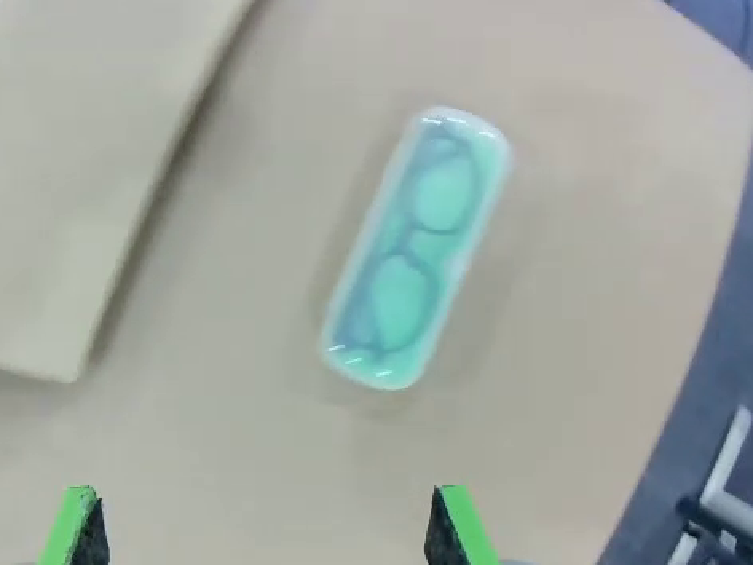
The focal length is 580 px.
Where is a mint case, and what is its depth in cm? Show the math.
Pixel: (415, 249)
Edges: (362, 226), (466, 270)
Span in pixels = √((466 - 362)² + (270 - 226)²) = 113 px
Physical span ≈ 6.5 cm
Depth = focal length × physical span / span in pixels = 580 × 6.5 / 113 = 33.4 cm
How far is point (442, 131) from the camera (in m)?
0.317
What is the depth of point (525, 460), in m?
0.341
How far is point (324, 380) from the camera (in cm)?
33.8
